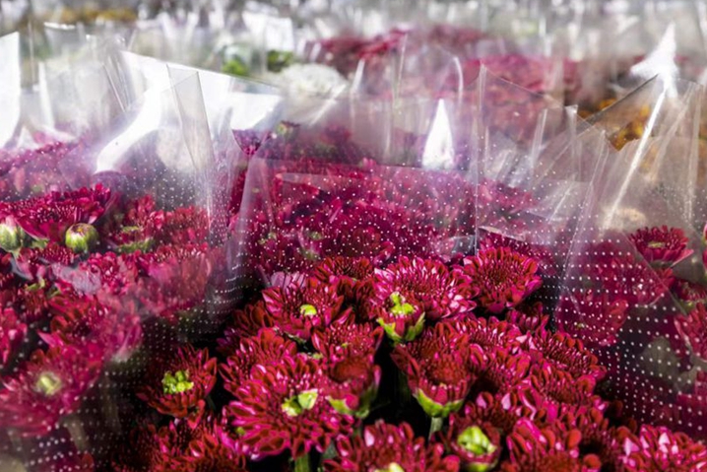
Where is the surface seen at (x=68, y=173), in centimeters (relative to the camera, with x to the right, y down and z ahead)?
(-30, -7, 70)

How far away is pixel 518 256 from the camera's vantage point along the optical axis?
1.98 feet

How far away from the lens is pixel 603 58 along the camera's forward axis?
165cm

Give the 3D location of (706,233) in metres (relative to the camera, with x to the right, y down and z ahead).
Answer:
(0.34, 0.00, 0.67)

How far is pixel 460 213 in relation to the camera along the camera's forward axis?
695 mm

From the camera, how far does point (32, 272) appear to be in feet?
1.81

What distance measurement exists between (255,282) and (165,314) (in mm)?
139

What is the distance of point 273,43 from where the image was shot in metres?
1.81

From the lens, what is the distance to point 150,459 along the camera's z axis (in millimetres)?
459

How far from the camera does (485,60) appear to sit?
154 centimetres

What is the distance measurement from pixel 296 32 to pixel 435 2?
0.97 m

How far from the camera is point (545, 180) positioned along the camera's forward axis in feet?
2.37

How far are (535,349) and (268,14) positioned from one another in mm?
1772

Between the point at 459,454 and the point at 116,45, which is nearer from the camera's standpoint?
the point at 459,454

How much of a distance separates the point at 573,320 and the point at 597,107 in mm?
959

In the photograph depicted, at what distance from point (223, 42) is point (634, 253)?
1416 millimetres

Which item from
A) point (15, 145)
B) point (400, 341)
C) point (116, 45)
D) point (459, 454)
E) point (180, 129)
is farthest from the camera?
point (15, 145)

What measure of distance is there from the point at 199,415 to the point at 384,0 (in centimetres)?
245

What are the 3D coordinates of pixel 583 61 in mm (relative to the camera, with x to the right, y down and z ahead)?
(536, -407, 1624)

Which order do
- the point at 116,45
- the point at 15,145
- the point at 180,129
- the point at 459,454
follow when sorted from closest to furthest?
1. the point at 459,454
2. the point at 180,129
3. the point at 116,45
4. the point at 15,145

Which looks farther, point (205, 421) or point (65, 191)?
point (65, 191)

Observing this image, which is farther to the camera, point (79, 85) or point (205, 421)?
point (79, 85)

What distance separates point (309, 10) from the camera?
93.5 inches
